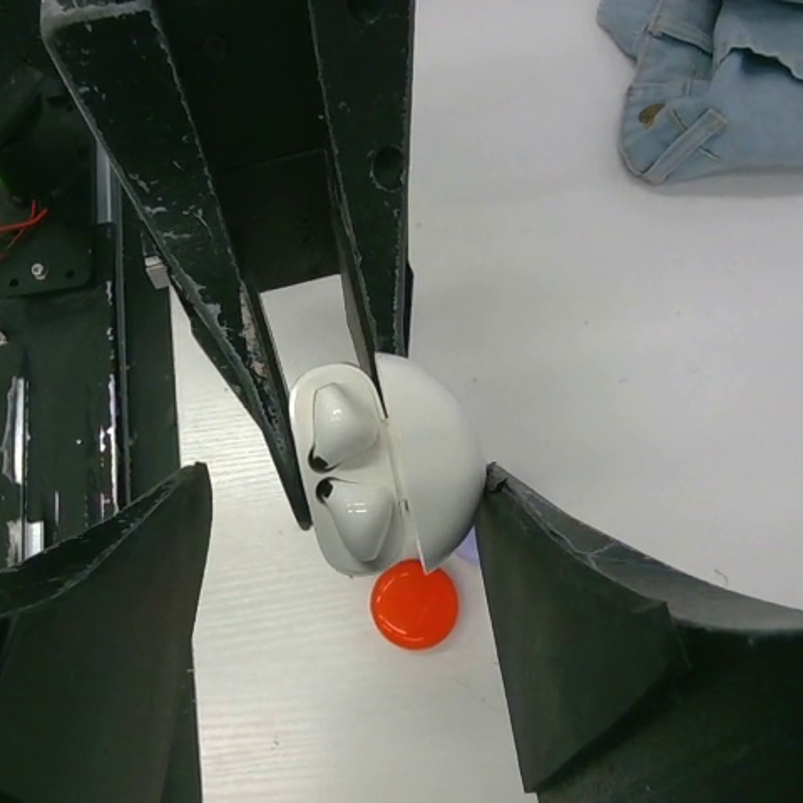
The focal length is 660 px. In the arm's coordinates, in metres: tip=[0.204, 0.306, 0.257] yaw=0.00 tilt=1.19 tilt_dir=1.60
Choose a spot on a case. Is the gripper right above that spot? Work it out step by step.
Case: at (400, 477)
Going straight down, the gripper lands at: (341, 477)
Gap right in the picture ≈ 0.013 m
Gap up in the picture ≈ -0.003 m
Picture right, in the arm's axes = (cos(yaw), sin(yaw)) = (cos(0.00), sin(0.00)) = (1.000, 0.000)
Picture up, in the arm's axes = (-sin(yaw), cos(yaw)) = (0.000, 1.000)
Move = gap right × picture right + gap up × picture up = 0.013 × (1.000, 0.000) + (-0.003) × (0.000, 1.000) = (0.013, -0.003) m
New position = tip + move = (0.204, 0.306) + (0.013, -0.003) = (0.217, 0.303) m
Distance to move = √(0.013² + (-0.003)²) = 0.013 m
Lined up (within 0.02 m)? 0.013 < 0.02, so yes
